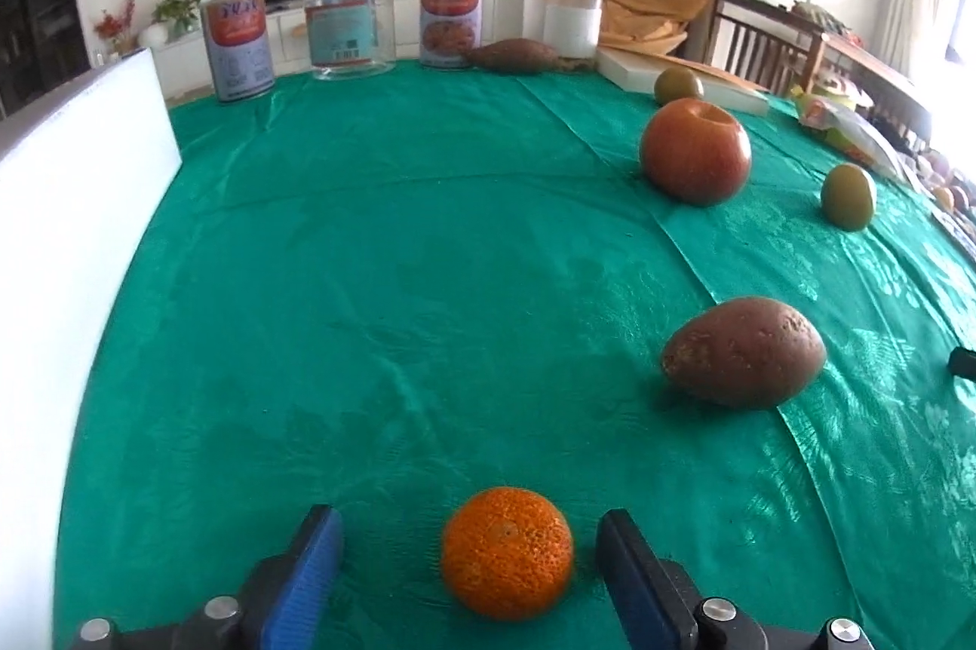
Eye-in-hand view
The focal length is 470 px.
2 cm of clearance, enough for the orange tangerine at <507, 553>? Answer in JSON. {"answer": false}
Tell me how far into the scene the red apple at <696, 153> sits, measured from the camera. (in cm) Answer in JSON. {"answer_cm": 20.2}
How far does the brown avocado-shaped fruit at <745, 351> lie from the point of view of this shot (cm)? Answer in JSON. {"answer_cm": 12.4}
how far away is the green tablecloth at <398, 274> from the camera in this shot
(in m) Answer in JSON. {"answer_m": 0.184}
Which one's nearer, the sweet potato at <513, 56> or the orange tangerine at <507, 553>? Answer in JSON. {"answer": "orange tangerine"}
